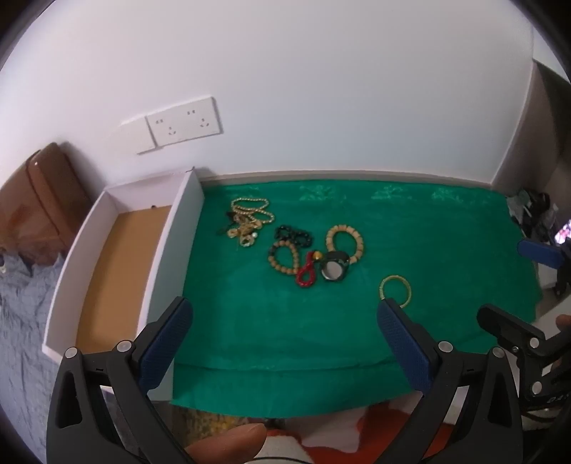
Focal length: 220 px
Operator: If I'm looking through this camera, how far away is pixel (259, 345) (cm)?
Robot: about 31.9 cm
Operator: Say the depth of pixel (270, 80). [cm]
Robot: about 35.5 cm
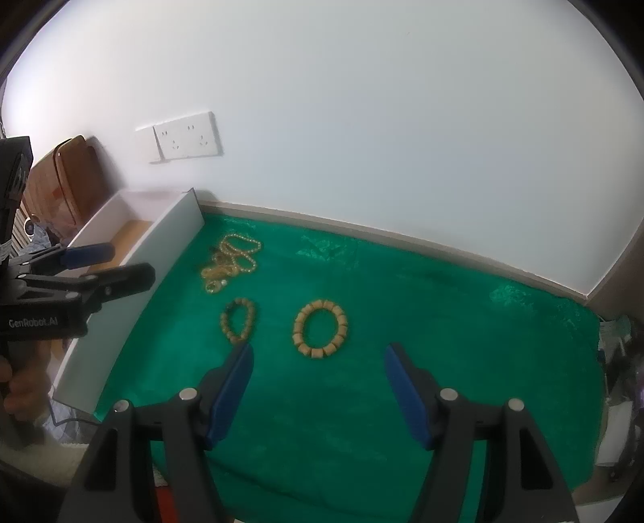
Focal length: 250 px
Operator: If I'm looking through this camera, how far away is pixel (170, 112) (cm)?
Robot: about 33.4 cm
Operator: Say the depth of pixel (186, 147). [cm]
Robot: about 39.0 cm
